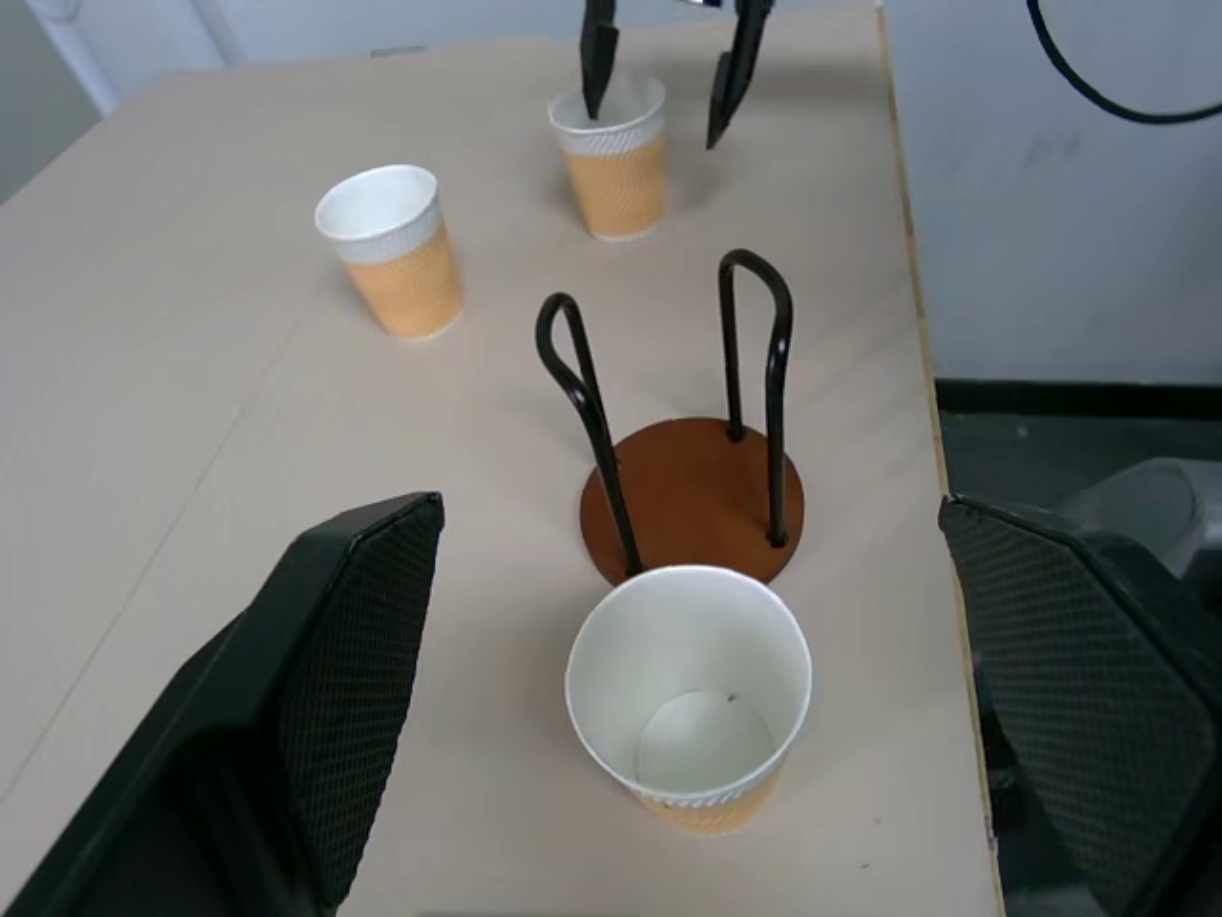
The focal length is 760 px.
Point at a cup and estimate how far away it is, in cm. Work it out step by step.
Position in the image: (396, 195)
Endpoints: (369, 171), (408, 337)
Apparent size = √((408 - 369)² + (337 - 171)²) = 171 px
Physical size ≈ 9.9 cm
Distance = focal length × physical size / apparent size = 760 × 9.9 / 171 = 44.0 cm
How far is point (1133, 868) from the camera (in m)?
0.067
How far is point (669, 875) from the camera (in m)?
0.272
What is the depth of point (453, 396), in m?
0.438
